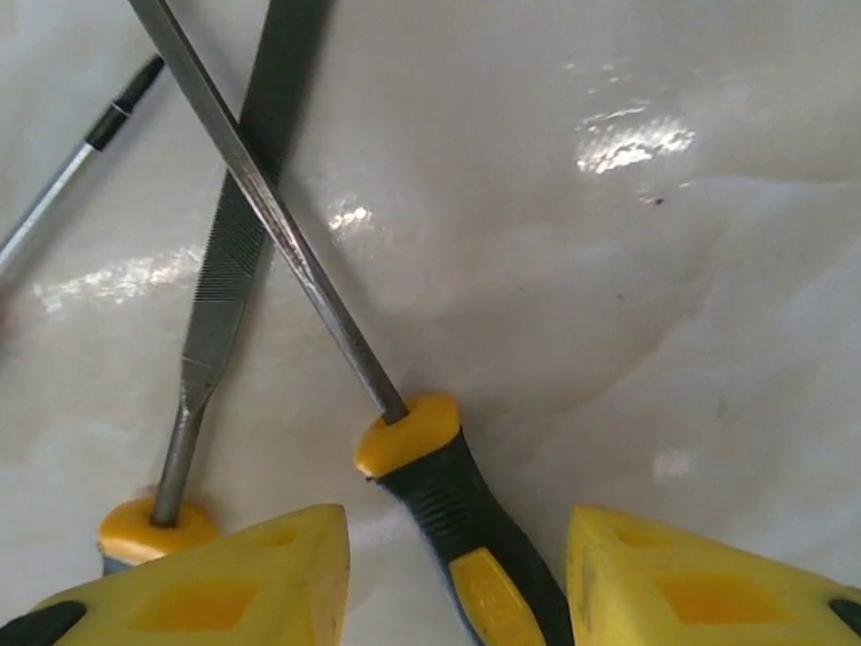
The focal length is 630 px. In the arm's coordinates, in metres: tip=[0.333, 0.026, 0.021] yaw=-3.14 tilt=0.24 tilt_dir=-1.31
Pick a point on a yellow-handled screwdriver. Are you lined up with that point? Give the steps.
Yellow-handled screwdriver: pixel (511, 603)
Where the gripper would land: (458, 520)
Error right in the picture ~ 0.008 m
Error up in the picture ~ -0.012 m
Picture right, in the arm's axes = (cos(yaw), sin(yaw)) = (cos(-3.14), sin(-3.14)) = (-1.000, -0.002)
Picture up, in the arm's axes = (-sin(yaw), cos(yaw)) = (0.002, -1.000)
Move = error right * picture right + error up * picture up = 0.008 * (-1.000, -0.002) + (-0.012) * (0.002, -1.000) = (-0.008, 0.012) m
New position = tip + move = (0.333, 0.026) + (-0.008, 0.012) = (0.325, 0.038) m
Length of the move = sqrt((-0.008)**2 + 0.012**2) = 0.014 m
Lined up (within 0.02 m)? 0.014 < 0.02, so yes
